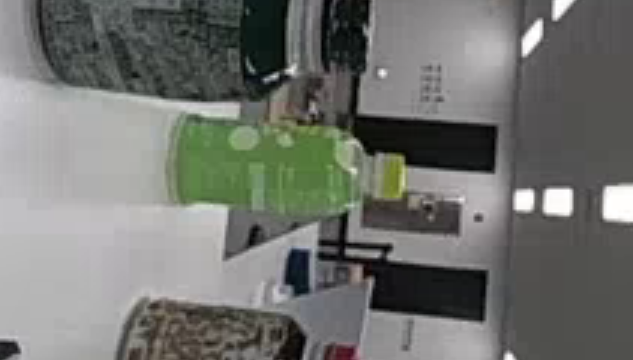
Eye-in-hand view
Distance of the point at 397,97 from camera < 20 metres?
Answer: yes
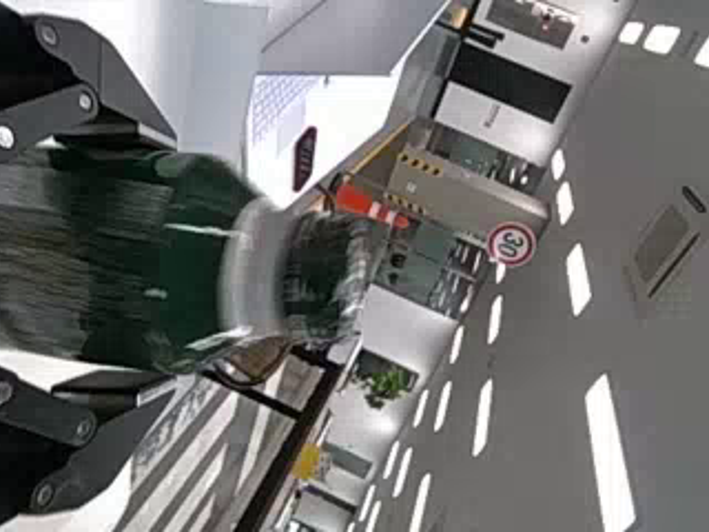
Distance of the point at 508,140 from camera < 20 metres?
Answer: yes
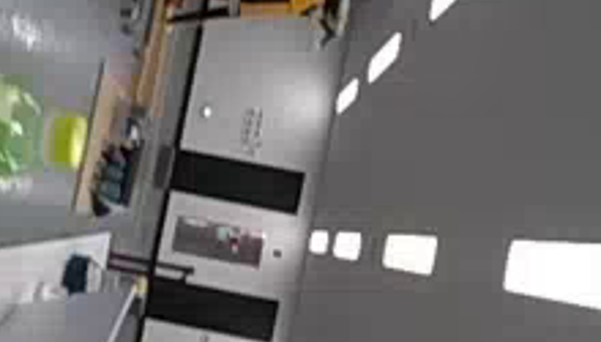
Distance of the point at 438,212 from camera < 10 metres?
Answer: yes
